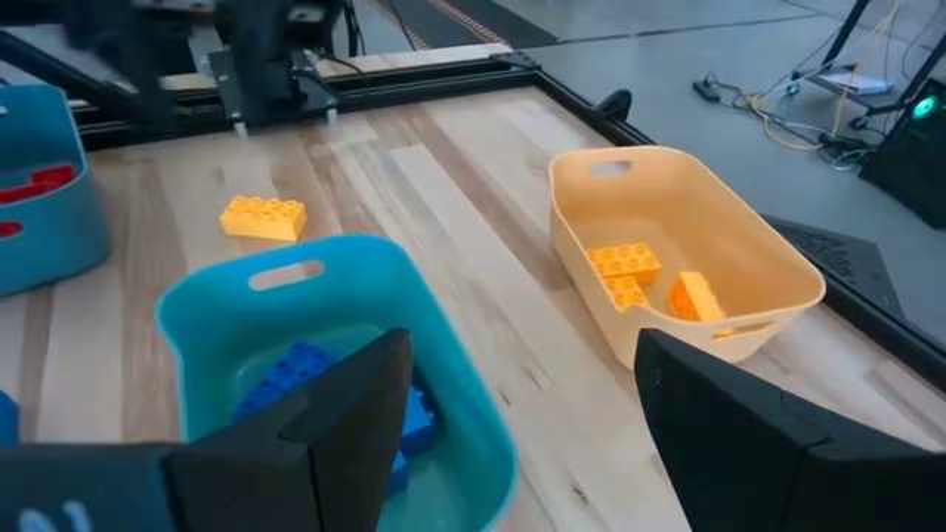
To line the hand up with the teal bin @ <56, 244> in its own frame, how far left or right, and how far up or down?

In the tool frame, pointing the fingers straight at the teal bin @ <56, 244> calls for a shift of 0.322 m left and 0.049 m down.

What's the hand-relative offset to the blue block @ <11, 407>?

That's 0.293 m left, 0.122 m down and 0.140 m forward.

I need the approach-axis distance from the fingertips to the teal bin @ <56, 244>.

Around 0.234 m forward.

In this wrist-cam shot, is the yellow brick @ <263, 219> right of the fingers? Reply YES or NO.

NO.

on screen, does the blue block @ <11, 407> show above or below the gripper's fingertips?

In the picture, the blue block @ <11, 407> is below the gripper's fingertips.

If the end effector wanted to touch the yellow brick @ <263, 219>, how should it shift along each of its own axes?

The TCP reaches the yellow brick @ <263, 219> after a tool-frame translation of 0.200 m left, 0.050 m down and 0.307 m forward.

